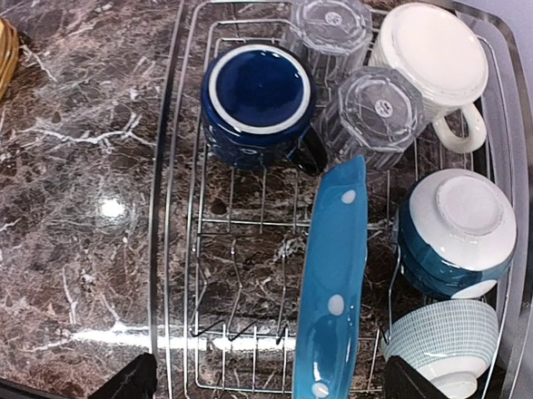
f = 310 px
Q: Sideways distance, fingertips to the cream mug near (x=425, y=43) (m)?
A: 0.123 m right.
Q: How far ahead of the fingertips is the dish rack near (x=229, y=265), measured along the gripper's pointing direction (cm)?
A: ~19.6 cm.
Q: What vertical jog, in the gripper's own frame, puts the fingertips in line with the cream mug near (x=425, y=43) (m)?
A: 0.127 m up.
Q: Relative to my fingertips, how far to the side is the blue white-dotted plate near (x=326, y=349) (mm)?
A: 22 mm right.
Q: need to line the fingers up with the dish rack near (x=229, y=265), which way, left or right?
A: Left.
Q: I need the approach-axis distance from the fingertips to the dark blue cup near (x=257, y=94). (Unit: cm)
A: ~15.6 cm.
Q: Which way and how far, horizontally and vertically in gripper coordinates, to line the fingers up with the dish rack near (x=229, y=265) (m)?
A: 0.040 m left, then 0.088 m down.
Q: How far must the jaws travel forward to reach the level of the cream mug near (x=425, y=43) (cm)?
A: ~17.7 cm.
